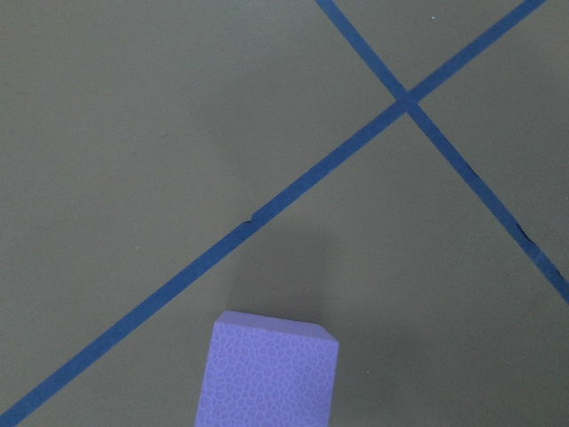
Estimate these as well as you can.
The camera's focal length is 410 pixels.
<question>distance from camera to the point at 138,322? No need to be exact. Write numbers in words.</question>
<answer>Two hundred forty-nine millimetres.</answer>
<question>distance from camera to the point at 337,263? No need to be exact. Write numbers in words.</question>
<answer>Two hundred sixty-four millimetres.</answer>
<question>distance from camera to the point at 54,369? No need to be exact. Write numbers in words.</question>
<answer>Two hundred forty-two millimetres.</answer>
